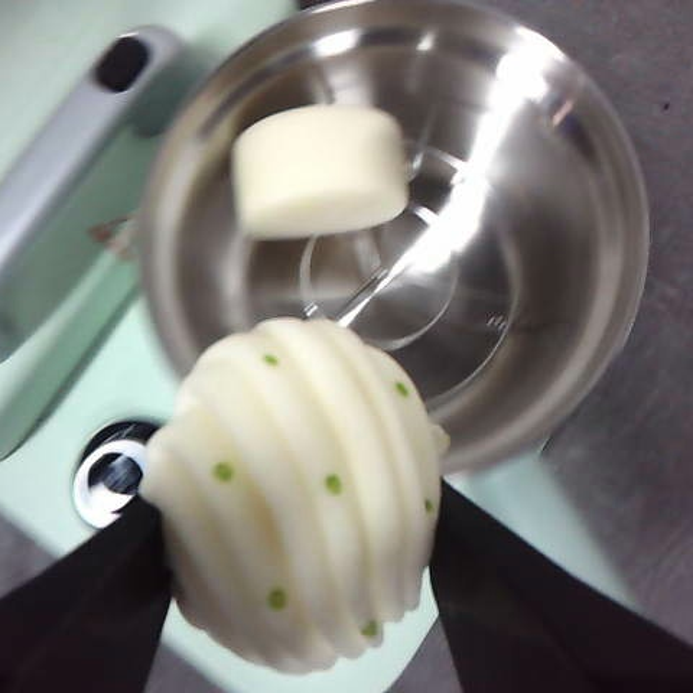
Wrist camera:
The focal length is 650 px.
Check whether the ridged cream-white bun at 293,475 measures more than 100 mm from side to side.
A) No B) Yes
A

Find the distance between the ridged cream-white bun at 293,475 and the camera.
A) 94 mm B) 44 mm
A

